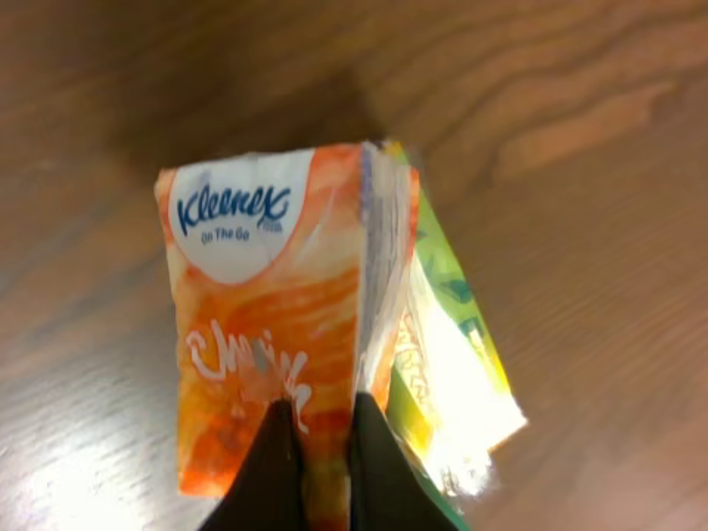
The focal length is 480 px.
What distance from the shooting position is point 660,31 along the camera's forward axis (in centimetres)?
25.7

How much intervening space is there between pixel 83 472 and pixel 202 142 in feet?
0.448

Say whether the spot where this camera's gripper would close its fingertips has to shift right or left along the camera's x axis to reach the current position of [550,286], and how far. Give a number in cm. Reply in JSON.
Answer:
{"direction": "right", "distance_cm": 10.8}

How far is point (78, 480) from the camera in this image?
177mm

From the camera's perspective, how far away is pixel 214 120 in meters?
0.178

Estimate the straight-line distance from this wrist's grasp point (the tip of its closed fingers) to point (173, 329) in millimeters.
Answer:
109

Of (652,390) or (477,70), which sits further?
(652,390)

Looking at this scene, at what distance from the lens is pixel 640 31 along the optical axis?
0.251 meters

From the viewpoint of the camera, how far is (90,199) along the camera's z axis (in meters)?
0.165

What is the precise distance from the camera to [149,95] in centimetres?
16.8

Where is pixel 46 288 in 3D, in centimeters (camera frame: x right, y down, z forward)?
(-11.1, 0.8, 16.3)

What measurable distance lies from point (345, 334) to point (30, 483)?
0.538 feet

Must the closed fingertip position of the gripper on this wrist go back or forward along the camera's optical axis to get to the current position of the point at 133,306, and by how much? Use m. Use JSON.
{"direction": "forward", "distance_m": 0.082}

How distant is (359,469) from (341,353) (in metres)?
0.022

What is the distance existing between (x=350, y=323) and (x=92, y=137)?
13.2 centimetres

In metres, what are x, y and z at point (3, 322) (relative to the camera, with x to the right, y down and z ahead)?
(-0.125, 0.020, 0.160)

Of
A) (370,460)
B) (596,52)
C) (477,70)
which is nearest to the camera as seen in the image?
(370,460)

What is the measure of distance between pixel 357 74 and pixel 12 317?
16.1 cm

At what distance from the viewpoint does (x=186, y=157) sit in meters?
0.176

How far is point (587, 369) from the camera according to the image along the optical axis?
27.2 cm

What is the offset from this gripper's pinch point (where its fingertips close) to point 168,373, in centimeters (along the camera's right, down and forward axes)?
(-6.6, 0.9, 9.0)

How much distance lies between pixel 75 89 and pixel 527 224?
0.669 feet

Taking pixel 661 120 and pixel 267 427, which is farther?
pixel 661 120

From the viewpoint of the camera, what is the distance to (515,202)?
9.33 inches

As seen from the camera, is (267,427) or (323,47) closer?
(267,427)

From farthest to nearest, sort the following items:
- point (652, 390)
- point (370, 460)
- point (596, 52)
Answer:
point (652, 390), point (596, 52), point (370, 460)

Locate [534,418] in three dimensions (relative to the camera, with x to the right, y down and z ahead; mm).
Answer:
(95, 81, 263)
